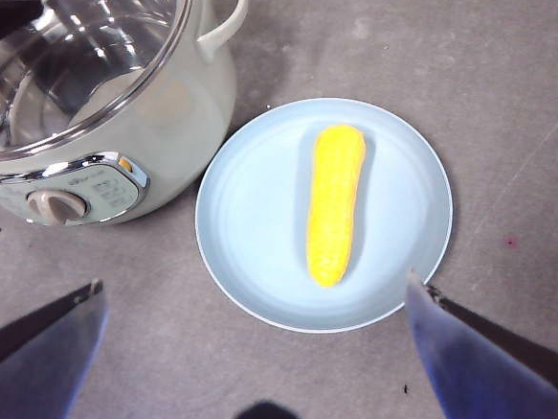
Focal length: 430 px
<question>What's the spacing between the jaw tips and the plate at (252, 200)? I need it in m. Number only.</question>
<answer>0.245</answer>
<question>Give the along-axis distance from the fingertip plane to the corn. I need it in m. Number only.</question>
<answer>0.187</answer>
<question>Left or right: where is the corn relative to the jaws?</question>
<answer>right</answer>
